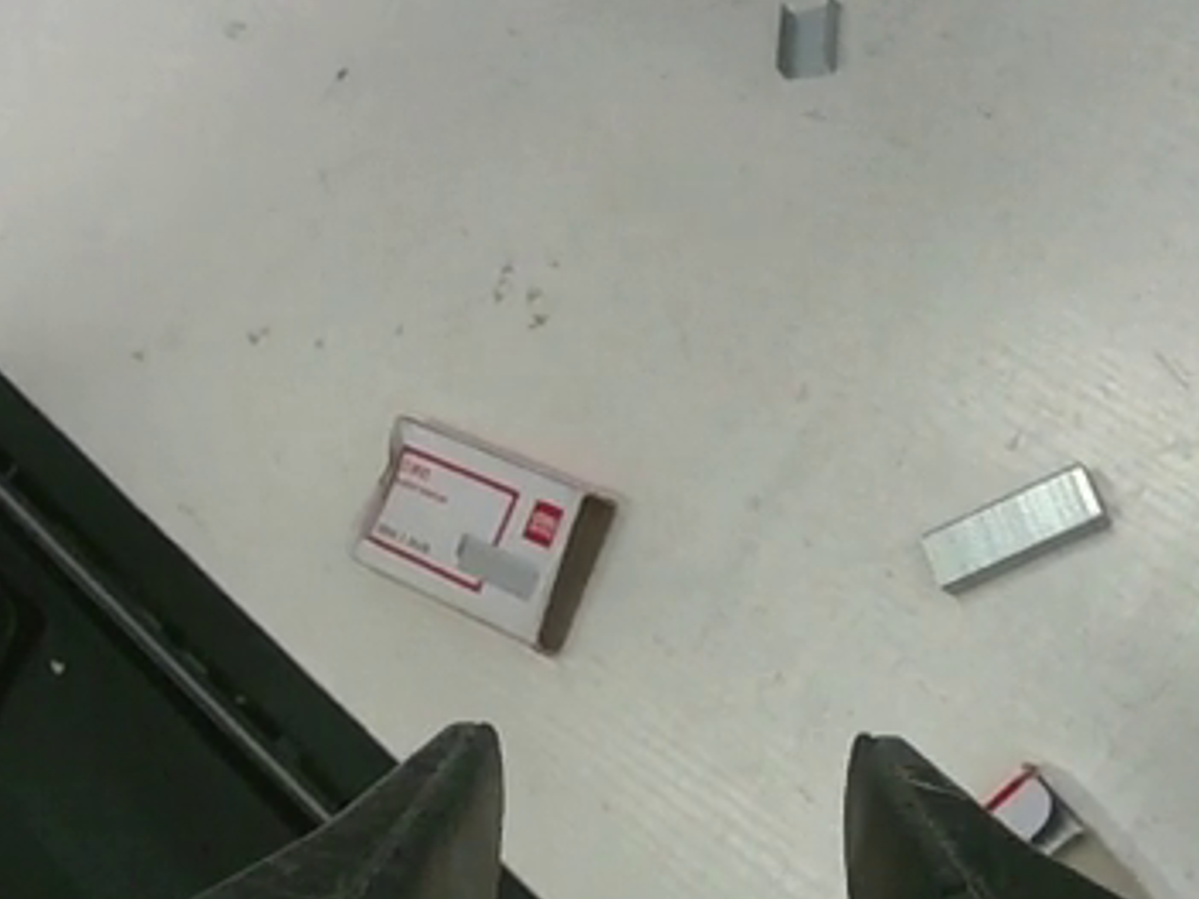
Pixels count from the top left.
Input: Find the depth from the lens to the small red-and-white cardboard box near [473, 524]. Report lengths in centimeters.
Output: approx. 33.1 centimeters
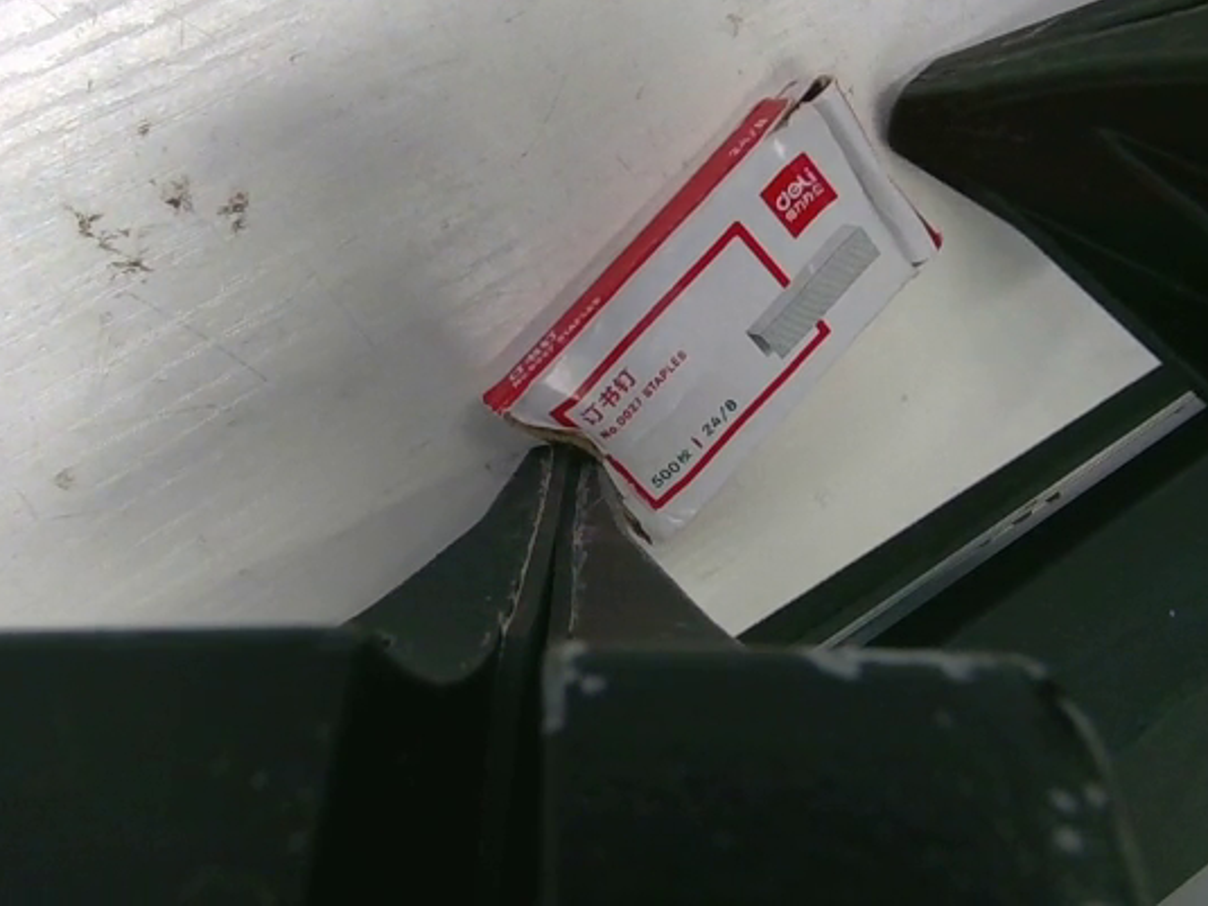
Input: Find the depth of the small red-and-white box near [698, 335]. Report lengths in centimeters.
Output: approx. 14.0 centimeters
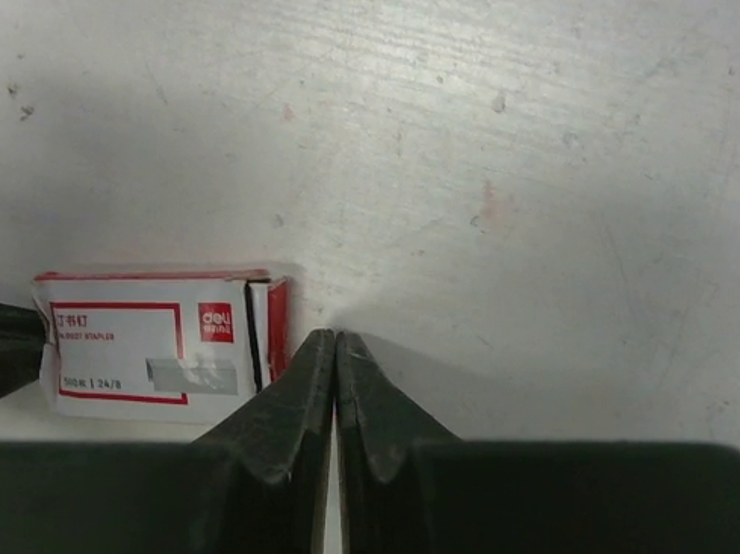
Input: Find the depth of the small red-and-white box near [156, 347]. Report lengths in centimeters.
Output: approx. 15.5 centimeters
